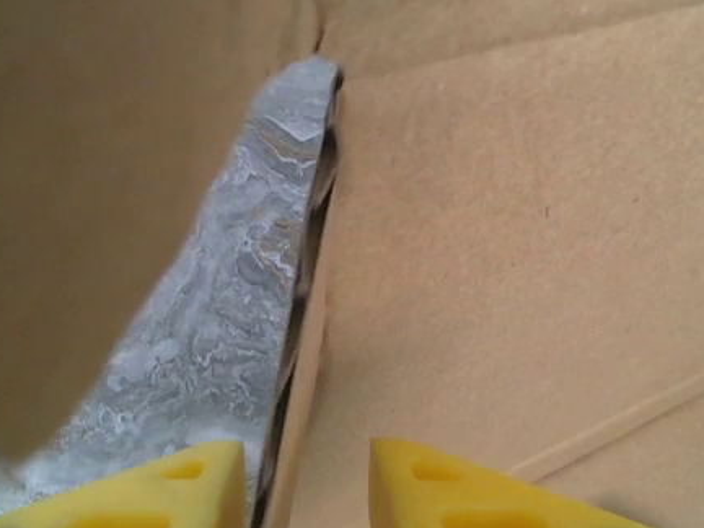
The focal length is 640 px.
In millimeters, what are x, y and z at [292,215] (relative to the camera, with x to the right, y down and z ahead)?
(-26, -21, 277)

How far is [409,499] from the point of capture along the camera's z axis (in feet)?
0.239

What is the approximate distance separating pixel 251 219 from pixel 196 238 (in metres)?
0.025

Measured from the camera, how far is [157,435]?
0.225m

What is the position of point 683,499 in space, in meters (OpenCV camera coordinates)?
(0.133, 0.095, 0.273)

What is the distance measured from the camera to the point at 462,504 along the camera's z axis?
0.073 metres

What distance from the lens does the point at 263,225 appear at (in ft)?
0.889

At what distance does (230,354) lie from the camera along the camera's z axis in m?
0.245

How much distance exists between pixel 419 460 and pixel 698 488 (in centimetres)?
24.3

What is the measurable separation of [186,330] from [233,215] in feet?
0.178

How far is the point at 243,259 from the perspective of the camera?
26.2cm

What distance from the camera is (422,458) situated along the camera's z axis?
84 millimetres

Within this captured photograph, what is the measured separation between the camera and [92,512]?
69 millimetres

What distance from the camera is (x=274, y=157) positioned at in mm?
287

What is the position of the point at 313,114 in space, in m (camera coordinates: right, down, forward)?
(-0.019, -0.071, 0.302)
